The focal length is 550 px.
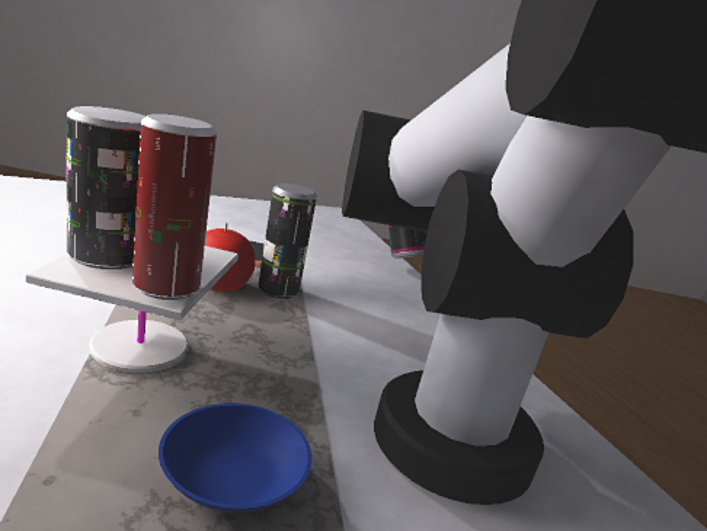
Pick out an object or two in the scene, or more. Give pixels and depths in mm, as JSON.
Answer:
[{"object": "can", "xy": [287, 239], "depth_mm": 645}, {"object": "bowl", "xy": [234, 457], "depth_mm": 399}]

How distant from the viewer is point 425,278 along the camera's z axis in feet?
1.434

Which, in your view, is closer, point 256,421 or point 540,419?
point 256,421

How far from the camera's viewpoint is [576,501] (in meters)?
0.444

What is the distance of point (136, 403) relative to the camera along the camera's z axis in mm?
438

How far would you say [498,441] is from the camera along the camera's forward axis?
43.3 centimetres

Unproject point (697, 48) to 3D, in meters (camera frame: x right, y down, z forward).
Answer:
(0.149, -0.094, 0.246)

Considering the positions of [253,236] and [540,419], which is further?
[253,236]

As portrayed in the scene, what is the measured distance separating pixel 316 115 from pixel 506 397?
259.9cm

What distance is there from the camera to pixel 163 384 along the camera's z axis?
1.536 ft

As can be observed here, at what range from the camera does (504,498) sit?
416mm

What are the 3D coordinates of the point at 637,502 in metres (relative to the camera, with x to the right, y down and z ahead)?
(0.237, 0.198, 0.459)

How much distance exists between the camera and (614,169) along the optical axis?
306 mm

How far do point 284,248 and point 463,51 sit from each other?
2.420 m

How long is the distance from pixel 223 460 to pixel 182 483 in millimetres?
42

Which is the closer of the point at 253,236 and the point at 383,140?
the point at 383,140

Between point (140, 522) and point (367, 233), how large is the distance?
73.3 cm

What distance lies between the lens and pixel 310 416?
470 millimetres
